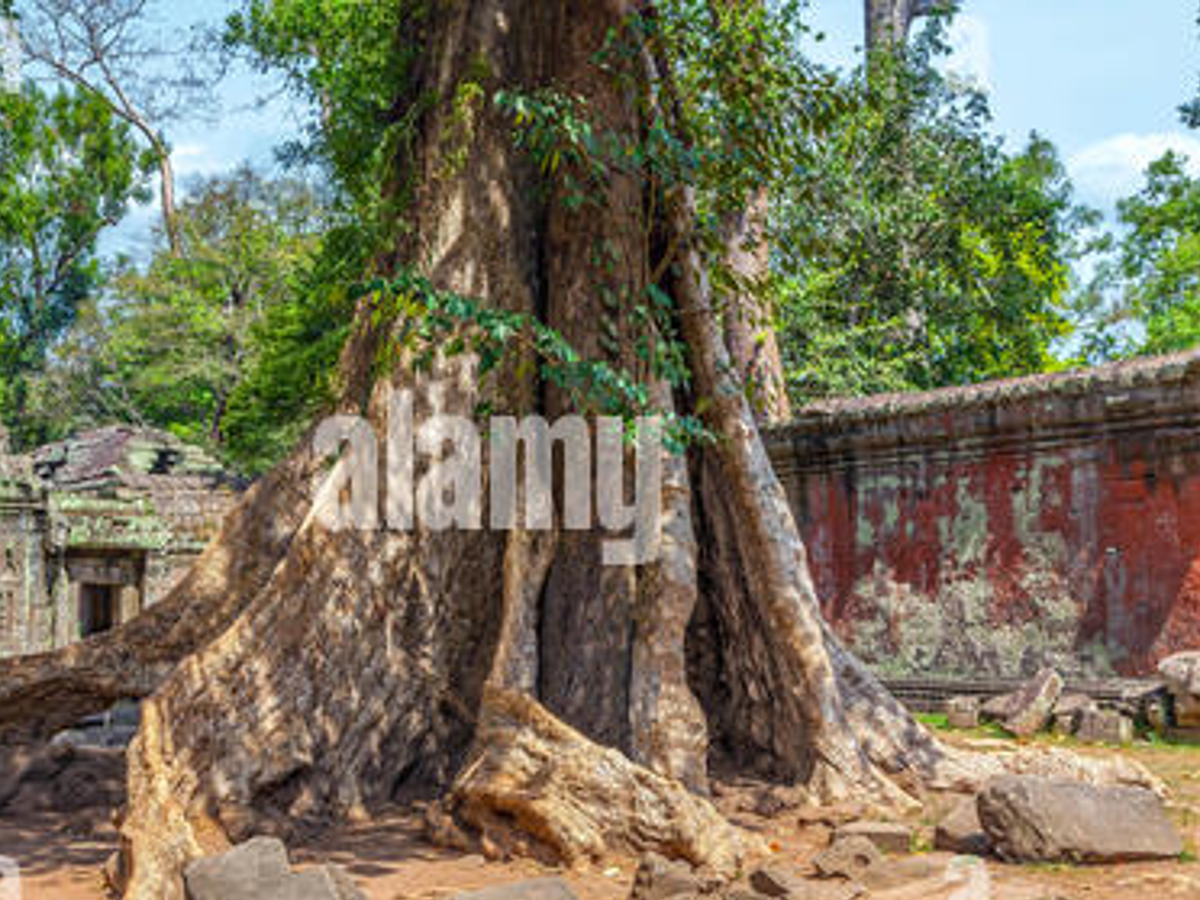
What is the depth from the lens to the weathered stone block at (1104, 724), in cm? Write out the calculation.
Edges: (1077, 724), (1134, 729)
Physical size parallel to the image plane ≈ 37.4 cm
Apparent size = √((1134 - 1077)² + (729 - 724)²) = 57 px
Focal length ≈ 1150 px
Distance = focal length × physical size / apparent size = 1150 × 37.4 / 57 = 754.6 cm
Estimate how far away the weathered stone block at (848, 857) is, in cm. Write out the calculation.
Edges: (812, 860), (883, 860)
Physical size parallel to the image plane ≈ 25.4 cm
Apparent size = 883 - 812 = 71 px
Distance = focal length × physical size / apparent size = 1150 × 25.4 / 71 = 411.4 cm
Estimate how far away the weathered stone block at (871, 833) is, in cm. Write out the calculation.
Edges: (830, 834), (917, 839)
Physical size parallel to the image plane ≈ 34.4 cm
Apparent size = √((917 - 830)² + (839 - 834)²) = 87 px
Distance = focal length × physical size / apparent size = 1150 × 34.4 / 87 = 454.7 cm
